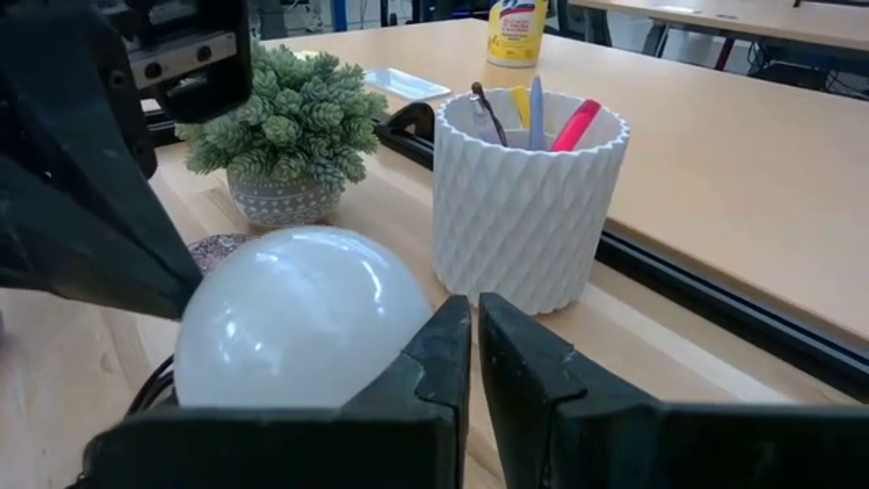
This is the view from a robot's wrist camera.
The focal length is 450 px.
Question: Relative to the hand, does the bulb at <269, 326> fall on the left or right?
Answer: Left.

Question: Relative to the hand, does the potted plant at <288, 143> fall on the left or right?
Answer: Left.

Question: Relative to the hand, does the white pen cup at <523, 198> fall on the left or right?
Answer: Right.

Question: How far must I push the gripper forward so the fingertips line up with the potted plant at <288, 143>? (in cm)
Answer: 21.0cm.

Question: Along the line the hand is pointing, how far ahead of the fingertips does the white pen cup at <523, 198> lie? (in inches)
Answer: 5.3in.

